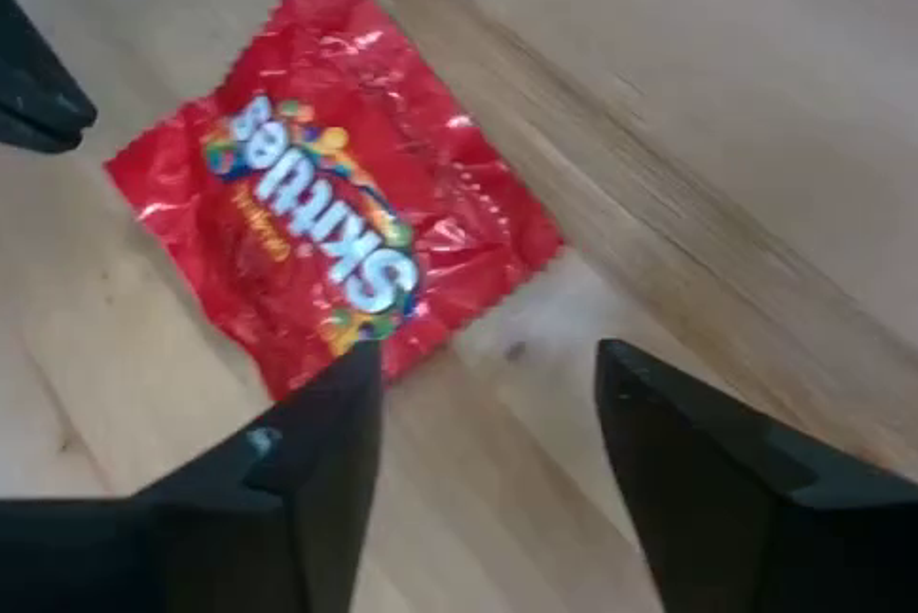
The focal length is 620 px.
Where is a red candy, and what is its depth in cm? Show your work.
Position in the image: (332, 204)
Opposite edges: (198, 295), (448, 94)
Size in the image = √((448 − 198)² + (295 − 94)²) = 321 px
Actual size ≈ 7.3 cm
Distance = focal length × actual size ÷ size in the image = 620 × 7.3 ÷ 321 = 14.1 cm
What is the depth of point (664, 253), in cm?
11.6
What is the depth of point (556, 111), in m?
0.124
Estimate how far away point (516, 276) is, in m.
0.122
